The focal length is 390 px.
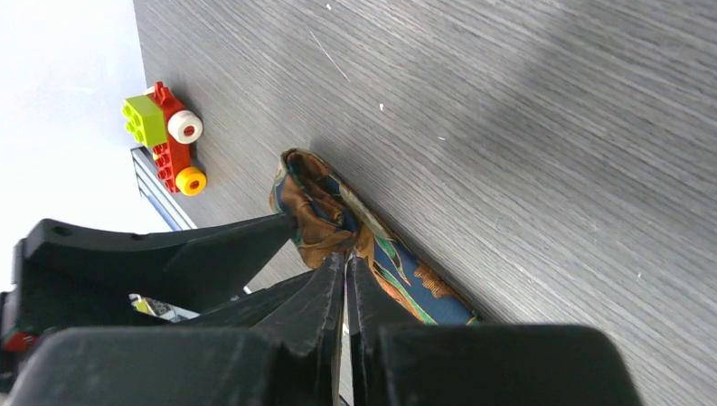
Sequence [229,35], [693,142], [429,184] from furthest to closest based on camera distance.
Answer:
1. [229,35]
2. [429,184]
3. [693,142]

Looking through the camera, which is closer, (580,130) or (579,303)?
(580,130)

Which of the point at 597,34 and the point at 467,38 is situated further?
the point at 467,38

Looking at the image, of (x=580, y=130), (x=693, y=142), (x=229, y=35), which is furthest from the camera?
(x=229, y=35)

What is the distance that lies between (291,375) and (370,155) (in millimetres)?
175

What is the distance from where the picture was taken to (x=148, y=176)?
0.533m

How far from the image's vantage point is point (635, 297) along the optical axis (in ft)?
0.476

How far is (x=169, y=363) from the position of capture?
0.032 meters

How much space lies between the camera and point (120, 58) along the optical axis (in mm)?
447

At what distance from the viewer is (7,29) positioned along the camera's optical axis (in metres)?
0.367

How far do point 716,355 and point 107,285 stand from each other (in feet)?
0.815

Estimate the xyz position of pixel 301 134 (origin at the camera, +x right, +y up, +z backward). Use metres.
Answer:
(-0.037, 0.044, -0.251)

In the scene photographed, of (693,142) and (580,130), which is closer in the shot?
(693,142)

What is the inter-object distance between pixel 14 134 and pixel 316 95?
0.408 metres

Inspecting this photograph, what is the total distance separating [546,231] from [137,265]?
0.186m

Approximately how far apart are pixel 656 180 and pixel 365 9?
0.134 metres

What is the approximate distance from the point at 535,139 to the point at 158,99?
1.018 ft

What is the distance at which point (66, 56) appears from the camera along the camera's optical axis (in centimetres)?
41.3

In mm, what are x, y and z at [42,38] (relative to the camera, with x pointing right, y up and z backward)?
(-318, 166, -389)

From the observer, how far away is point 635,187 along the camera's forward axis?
13.2 centimetres

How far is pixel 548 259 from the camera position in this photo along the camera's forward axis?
0.540 ft

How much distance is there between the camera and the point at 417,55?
0.171 metres

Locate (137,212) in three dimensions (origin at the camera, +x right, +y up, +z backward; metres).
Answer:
(-0.353, -0.015, -0.616)
